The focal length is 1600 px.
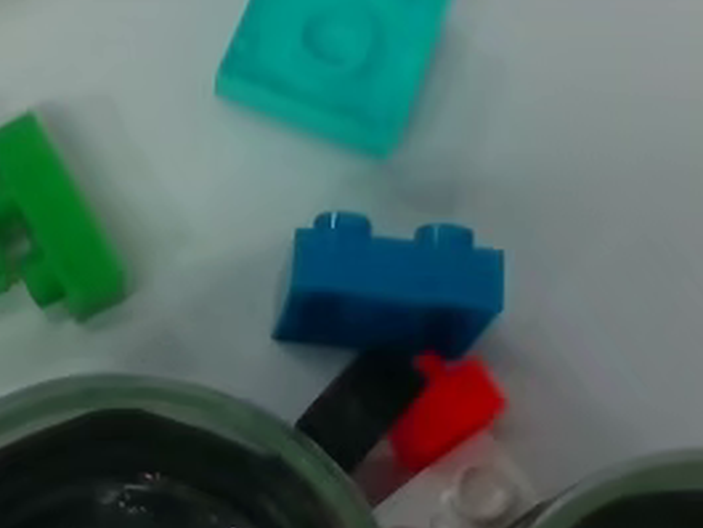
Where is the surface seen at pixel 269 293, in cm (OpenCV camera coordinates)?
(-1.4, 0.5, 27.0)

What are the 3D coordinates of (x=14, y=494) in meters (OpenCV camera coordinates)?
(-0.049, 0.033, 0.231)

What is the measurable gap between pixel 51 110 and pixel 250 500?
81mm

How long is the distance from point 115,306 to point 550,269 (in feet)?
0.24

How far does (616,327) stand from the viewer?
10.88 inches

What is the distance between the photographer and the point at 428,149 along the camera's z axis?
28.0cm

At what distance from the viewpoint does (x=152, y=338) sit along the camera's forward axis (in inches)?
10.42

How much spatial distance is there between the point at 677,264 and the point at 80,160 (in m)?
0.10

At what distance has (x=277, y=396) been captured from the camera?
26.6 centimetres

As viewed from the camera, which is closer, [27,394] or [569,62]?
[27,394]

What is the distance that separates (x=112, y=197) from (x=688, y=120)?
10.2 centimetres

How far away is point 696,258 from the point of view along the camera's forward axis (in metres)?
0.28

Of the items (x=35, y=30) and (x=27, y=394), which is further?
(x=35, y=30)

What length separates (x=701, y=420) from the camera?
0.899 ft

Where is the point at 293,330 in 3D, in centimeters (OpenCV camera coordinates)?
(-1.0, 1.1, 26.3)

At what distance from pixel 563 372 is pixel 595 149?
40mm

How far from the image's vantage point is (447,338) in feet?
0.85

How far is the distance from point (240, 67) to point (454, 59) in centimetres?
4.0

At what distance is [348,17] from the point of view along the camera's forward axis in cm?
27.7

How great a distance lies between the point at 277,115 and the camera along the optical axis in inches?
10.88
